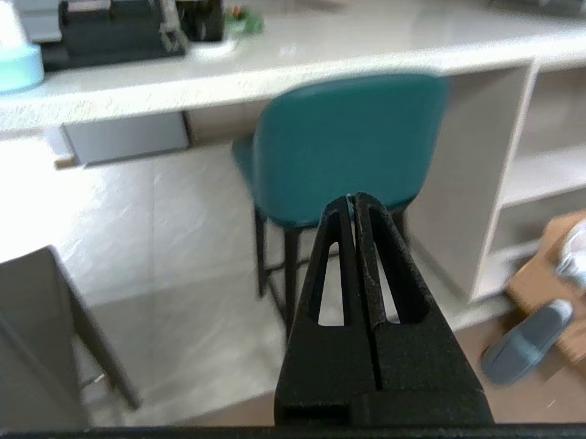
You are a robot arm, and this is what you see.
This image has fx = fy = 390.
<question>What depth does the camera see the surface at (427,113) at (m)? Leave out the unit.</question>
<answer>0.685</answer>
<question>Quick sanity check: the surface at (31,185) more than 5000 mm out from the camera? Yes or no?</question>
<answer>No</answer>
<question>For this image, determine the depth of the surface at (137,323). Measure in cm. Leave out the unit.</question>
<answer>133.1</answer>
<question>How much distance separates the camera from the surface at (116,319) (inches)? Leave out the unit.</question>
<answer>53.3</answer>
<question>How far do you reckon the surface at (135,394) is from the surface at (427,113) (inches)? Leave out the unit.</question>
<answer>38.9</answer>
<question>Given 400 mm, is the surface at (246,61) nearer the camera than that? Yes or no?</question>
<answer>No</answer>
